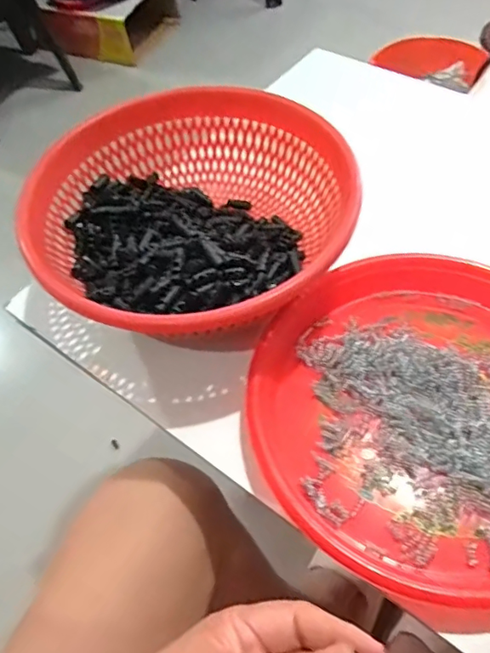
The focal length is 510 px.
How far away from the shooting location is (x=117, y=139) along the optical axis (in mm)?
471

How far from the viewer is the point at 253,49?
5.715ft

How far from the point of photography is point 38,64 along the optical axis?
165.7 centimetres

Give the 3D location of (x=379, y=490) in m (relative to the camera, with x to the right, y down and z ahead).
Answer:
(0.090, 0.109, 0.342)

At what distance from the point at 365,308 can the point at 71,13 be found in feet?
5.010

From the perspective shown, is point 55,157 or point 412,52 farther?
point 412,52

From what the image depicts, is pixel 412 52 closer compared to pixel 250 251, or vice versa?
pixel 250 251

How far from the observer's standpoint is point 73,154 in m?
0.445

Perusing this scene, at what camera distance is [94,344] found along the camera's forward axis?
43.7 cm

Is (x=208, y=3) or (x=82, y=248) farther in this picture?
(x=208, y=3)

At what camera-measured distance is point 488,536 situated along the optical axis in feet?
1.050

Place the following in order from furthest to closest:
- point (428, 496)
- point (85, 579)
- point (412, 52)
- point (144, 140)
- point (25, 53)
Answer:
1. point (25, 53)
2. point (412, 52)
3. point (144, 140)
4. point (85, 579)
5. point (428, 496)

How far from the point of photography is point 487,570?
0.312 meters

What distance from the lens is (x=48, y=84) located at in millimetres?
1588

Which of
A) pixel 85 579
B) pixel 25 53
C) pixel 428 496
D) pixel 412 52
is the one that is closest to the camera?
pixel 428 496

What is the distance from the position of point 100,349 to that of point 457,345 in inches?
11.29

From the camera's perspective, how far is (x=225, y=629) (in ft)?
0.770

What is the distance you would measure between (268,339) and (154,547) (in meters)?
0.189

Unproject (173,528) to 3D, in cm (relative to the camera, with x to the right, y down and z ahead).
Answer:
(-5.7, 16.2, 41.2)

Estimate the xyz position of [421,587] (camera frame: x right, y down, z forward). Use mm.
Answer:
(107, 158, 311)

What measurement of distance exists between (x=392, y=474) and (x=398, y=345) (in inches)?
3.90

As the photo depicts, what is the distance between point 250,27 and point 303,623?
1.902m

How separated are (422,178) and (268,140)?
0.792ft
